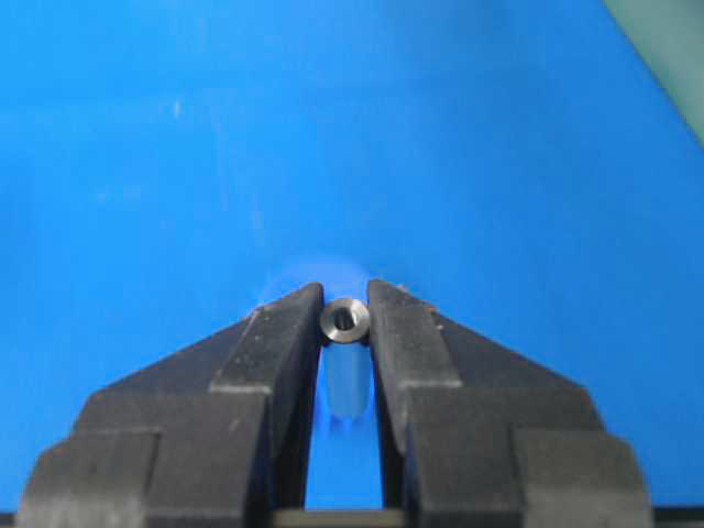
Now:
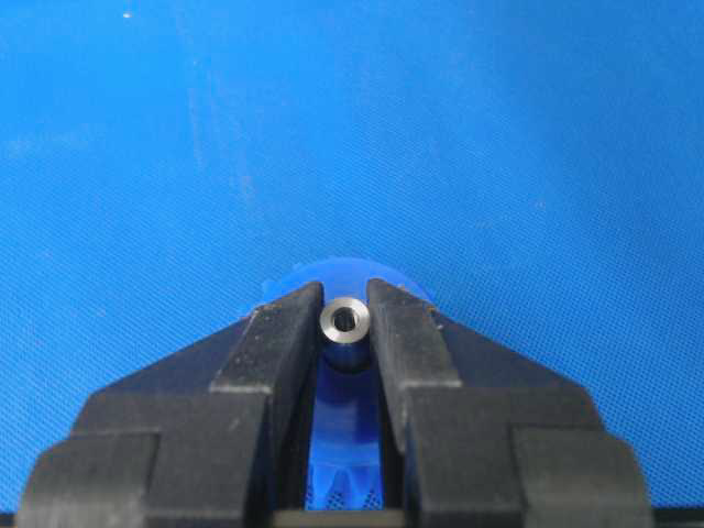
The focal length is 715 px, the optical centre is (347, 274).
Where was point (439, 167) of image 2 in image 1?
[390, 220]
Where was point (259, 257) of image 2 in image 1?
[264, 275]
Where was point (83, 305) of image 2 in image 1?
[145, 303]
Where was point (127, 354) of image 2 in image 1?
[174, 334]
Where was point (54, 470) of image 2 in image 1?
on the gripper
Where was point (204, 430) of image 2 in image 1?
on the gripper
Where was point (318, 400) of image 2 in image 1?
moved
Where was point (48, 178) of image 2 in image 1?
[122, 222]
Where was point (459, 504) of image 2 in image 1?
on the gripper
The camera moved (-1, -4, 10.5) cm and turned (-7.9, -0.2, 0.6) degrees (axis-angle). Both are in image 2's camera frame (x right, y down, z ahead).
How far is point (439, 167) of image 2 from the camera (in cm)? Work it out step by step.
Same point in image 1: (390, 220)
Lens distortion: small
Corrected for the turn = (390, 220) rotated by (7.9, 0.2, -0.6) degrees = (392, 119)
Parallax in y = 119 − 167 = -48 px
Pixels from centre = 119 − 274 = -155 px
Depth = (focal length × move down − pixels from centre × move ahead) ÷ parallax = (715 × (-4) − (-155) × 10.5) ÷ (-48) = (-2860 − (-1627.5)) ÷ (-48) = -1232.5 ÷ (-48) = 25.7 cm
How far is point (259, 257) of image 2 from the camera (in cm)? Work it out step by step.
Same point in image 1: (264, 275)
Lens distortion: small
Corrected for the turn = (264, 275) rotated by (7.9, 0.2, -0.6) degrees = (265, 177)
Parallax in y = 177 − 257 = -80 px
Pixels from centre = 177 − 274 = -97 px
Depth = (focal length × move down − pixels from centre × move ahead) ÷ parallax = (715 × (-4) − (-97) × 10.5) ÷ (-80) = (-2860 − (-1018.5)) ÷ (-80) = -1841.5 ÷ (-80) = 23.0 cm
